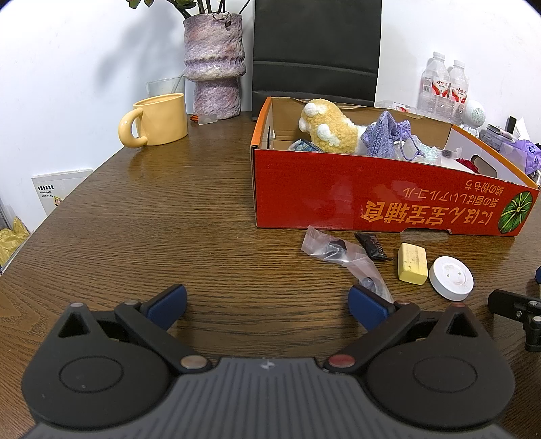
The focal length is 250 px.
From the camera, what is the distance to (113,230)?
209mm

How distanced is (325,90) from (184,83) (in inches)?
11.52

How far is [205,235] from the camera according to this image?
8.10 inches

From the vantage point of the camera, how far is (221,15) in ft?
1.151

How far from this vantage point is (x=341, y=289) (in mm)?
162

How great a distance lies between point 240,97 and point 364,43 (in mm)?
296

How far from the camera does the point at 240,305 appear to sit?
153mm

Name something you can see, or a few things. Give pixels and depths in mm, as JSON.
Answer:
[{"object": "yellow plush toy", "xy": [326, 126], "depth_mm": 277}, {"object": "yellow eraser-like block", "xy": [412, 262], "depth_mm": 163}, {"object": "white round puck", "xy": [450, 277], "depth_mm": 153}, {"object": "yellow mug", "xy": [159, 119], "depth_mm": 362}, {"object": "small dark packet", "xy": [372, 246], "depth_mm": 188}, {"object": "purple vase", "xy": [215, 64], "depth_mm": 415}]

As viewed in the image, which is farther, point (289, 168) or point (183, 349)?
point (289, 168)

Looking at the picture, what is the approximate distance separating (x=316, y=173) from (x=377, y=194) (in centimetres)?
5.2

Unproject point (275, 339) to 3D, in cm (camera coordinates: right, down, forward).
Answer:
(0.4, 6.4, 13.4)

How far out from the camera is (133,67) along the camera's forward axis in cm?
50.5

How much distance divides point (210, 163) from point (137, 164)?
4.61 inches

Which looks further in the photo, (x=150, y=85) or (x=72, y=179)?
(x=72, y=179)

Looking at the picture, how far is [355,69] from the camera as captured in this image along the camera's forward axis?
16.18 inches

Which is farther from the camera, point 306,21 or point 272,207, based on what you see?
point 306,21

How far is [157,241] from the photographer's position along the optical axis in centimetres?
19.8

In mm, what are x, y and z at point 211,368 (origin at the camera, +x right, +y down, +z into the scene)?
(-15, 36, 56)
